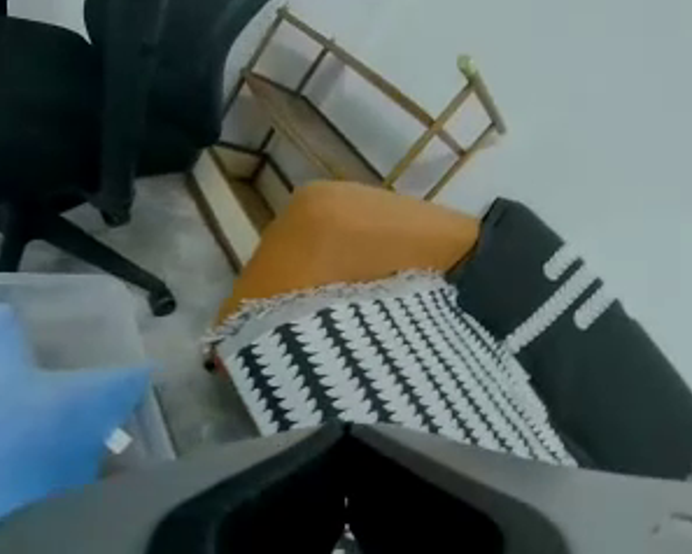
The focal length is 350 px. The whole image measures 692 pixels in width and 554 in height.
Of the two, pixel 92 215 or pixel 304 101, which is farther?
pixel 304 101

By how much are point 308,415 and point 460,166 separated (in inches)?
29.52

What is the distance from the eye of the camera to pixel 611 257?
0.77m

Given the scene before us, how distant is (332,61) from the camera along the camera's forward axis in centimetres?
113.7

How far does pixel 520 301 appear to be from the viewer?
2.736ft

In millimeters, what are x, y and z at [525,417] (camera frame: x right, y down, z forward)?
(372, 297, 670)

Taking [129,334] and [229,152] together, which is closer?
[129,334]

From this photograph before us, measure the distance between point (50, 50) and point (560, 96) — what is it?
114.9 centimetres

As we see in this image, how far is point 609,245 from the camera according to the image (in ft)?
2.52

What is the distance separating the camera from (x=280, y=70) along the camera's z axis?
1.08m

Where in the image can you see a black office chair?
(89,61)

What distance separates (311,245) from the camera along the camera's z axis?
461 millimetres

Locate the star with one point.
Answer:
(10, 436)

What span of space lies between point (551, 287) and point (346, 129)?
2.747 feet

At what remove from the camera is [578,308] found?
769 millimetres

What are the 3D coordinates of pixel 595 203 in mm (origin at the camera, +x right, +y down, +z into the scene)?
(636, -182, 783)

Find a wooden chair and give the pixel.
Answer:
[346, 131]

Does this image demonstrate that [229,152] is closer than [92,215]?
No

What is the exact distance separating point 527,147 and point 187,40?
0.85m

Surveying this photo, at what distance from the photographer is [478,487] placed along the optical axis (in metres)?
0.07
